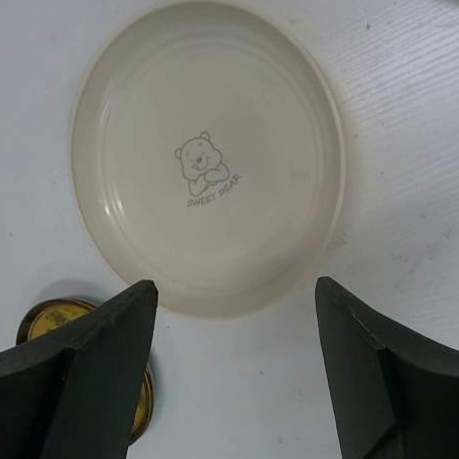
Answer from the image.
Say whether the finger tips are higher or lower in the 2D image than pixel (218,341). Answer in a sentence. In the 2D image, the finger tips appear higher than pixel (218,341).
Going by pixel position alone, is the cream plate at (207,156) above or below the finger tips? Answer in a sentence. In the picture, the cream plate at (207,156) is above the finger tips.
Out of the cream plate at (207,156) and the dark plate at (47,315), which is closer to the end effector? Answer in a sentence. If you compare the cream plate at (207,156) and the dark plate at (47,315), the one nearest the gripper jaws is the cream plate.
